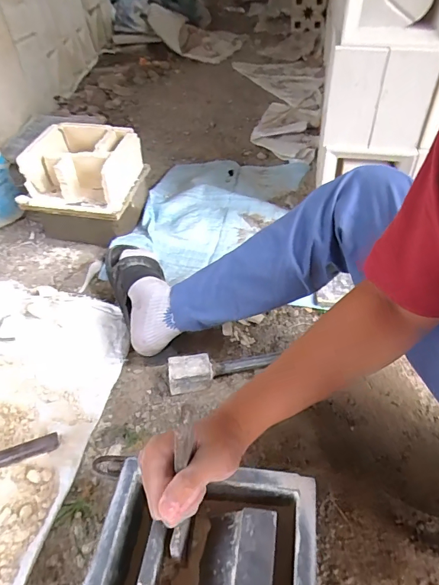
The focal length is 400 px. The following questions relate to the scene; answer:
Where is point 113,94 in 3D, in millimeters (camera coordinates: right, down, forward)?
(-454, -856, 1763)

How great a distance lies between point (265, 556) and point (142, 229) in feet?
2.67

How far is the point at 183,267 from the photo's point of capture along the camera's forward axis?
0.97 m

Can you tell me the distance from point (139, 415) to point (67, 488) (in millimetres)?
149

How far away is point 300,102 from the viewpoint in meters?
1.72

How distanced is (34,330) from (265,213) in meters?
0.63

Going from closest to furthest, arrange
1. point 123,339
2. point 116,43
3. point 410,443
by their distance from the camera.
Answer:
point 410,443, point 123,339, point 116,43

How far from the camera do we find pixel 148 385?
2.470 ft

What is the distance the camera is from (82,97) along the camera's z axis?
1.63 m

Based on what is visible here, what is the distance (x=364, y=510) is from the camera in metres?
0.57

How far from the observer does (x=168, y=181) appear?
4.032 feet

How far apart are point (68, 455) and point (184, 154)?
1.05 metres

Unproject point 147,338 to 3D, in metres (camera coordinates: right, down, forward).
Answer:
(-0.128, 0.082, 0.742)

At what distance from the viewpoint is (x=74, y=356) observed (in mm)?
802

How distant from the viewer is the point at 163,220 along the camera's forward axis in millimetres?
1089

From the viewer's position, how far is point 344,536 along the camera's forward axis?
0.56 meters

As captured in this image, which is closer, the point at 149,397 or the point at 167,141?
the point at 149,397

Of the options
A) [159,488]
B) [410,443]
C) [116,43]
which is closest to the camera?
[159,488]

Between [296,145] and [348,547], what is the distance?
3.879ft

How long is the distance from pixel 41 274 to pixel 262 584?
796 millimetres

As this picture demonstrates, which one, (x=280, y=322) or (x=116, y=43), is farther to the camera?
(x=116, y=43)

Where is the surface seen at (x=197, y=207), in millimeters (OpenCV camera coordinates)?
(-60, -239, 1127)

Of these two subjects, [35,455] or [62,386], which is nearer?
[35,455]
